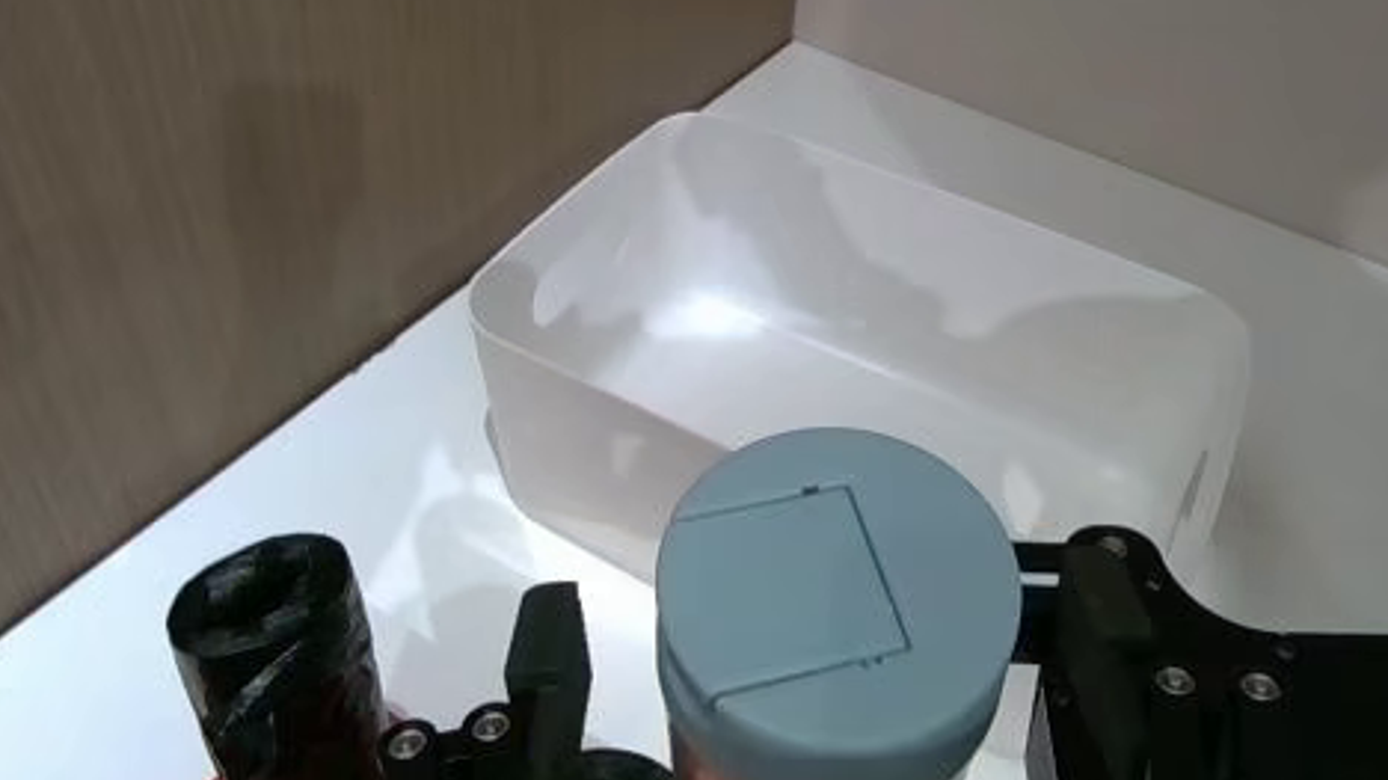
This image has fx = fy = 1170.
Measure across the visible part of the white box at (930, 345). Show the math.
Physical size ~ 32.4 cm
Edge pixels: (479, 348), (1247, 343)
Size in the image = sqrt((1247 - 479)**2 + (348 - 343)**2) = 768 px
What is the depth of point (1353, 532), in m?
0.568
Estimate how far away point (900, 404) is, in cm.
60.6
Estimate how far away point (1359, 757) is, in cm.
18.8
